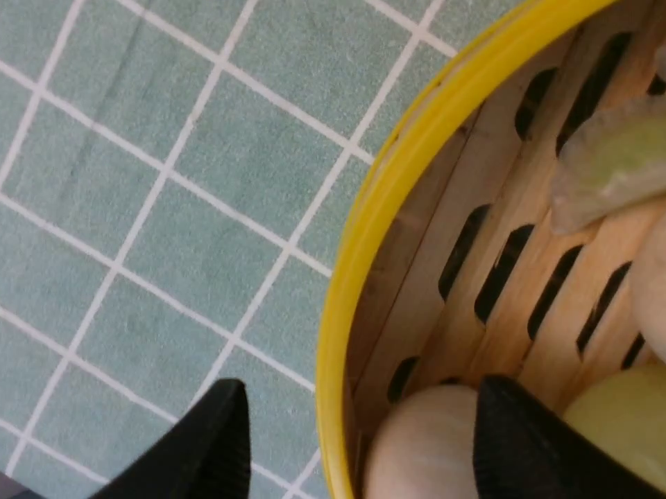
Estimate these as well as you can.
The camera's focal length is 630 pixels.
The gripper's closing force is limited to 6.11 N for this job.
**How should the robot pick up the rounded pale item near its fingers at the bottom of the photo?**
Close the fingers gently around its sides and lift it straight up so it clears the rim.

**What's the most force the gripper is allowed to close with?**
The closing force is limited to 6.11 N.

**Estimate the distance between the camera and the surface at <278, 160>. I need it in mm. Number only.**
211

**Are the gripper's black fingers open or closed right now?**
Open, with fingers apart

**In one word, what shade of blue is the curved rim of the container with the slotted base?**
Yellow

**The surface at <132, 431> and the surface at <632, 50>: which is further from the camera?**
surface at <132, 431>

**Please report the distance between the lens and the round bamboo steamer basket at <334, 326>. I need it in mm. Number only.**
159

